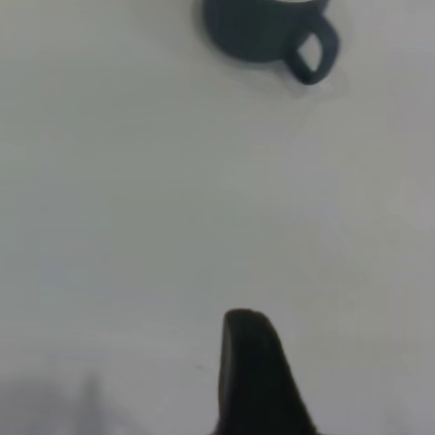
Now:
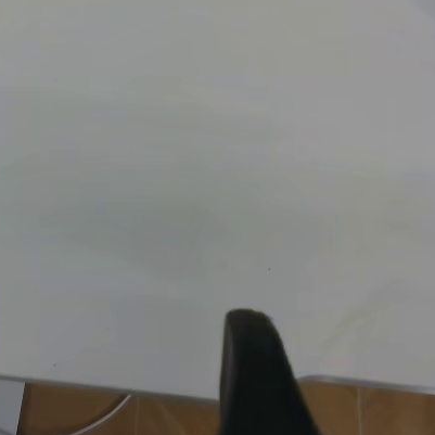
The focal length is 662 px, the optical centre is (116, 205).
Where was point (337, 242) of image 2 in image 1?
[266, 286]
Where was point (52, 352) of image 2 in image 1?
out of view
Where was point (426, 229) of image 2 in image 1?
[353, 273]
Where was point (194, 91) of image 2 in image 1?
[132, 117]
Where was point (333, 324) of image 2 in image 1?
hidden
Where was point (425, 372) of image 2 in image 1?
[340, 421]
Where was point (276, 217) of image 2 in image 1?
[207, 259]
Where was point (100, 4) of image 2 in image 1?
[35, 11]
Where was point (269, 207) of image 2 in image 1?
[202, 248]
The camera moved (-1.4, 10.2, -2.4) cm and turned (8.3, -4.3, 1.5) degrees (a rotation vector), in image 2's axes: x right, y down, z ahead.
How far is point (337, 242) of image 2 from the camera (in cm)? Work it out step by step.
Same point in image 1: (266, 286)
Lens distortion: small
Without the rotation = (266, 286) rotated by (-8.3, 4.3, -1.5) degrees = (328, 384)
Shift in y = 384 - 242 = 142 px
Pixels from centre = 384 - 205 = 179 px
Depth = (focal length · move down - pixels from centre · move ahead) / shift = (662 · 10.2 - 179 · (-2.4)) / 142 = (6752.4 - (-429.6)) / 142 = 7182 / 142 = 50.6 cm
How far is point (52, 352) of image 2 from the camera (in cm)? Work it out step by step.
Same point in image 1: out of view, so can't triangulate
Depth ≈ 46.3 cm
